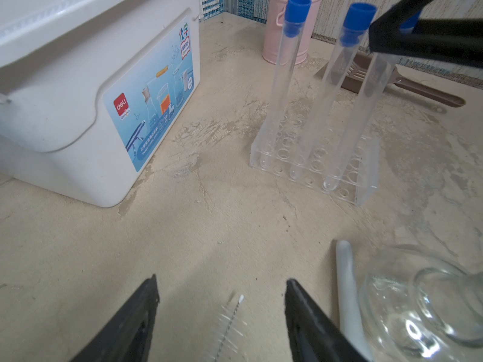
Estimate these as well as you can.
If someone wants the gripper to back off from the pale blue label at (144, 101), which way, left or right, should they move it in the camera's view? Right.
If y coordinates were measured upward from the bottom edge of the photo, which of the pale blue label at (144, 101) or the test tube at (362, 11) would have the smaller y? The pale blue label.
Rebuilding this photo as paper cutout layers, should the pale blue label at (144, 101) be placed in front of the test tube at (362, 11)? No.
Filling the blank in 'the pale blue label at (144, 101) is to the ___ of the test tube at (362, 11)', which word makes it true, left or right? Left.
